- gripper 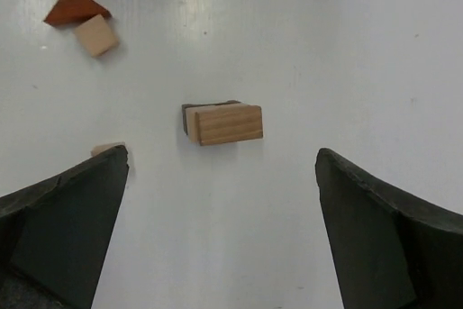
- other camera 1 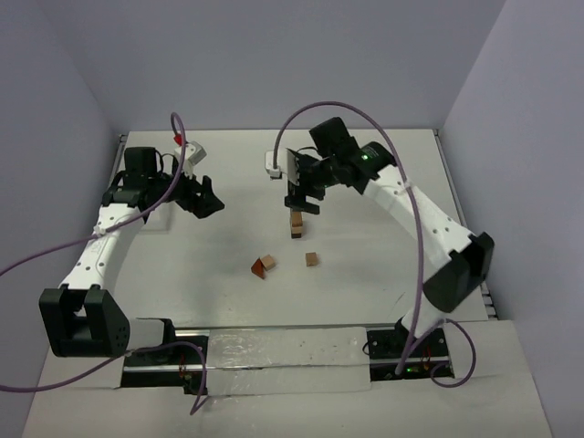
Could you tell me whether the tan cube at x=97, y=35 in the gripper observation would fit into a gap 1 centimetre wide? no
